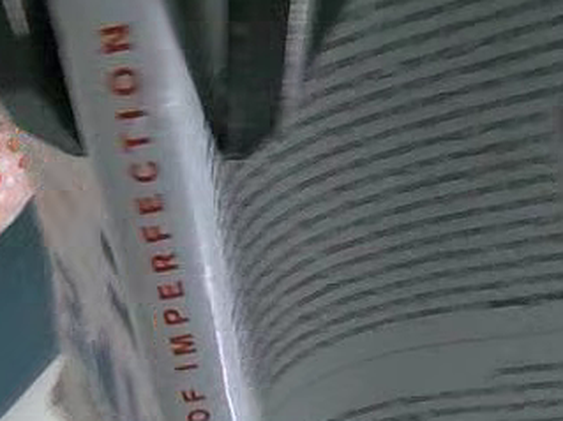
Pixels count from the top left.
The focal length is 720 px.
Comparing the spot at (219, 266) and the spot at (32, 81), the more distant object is the spot at (219, 266).
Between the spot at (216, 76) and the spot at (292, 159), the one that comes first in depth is the spot at (216, 76).
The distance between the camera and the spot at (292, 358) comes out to 14.5cm.
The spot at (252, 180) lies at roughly 12.8cm from the camera.
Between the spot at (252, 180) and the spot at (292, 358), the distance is 4.0cm.
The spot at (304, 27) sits 7.7cm from the camera.
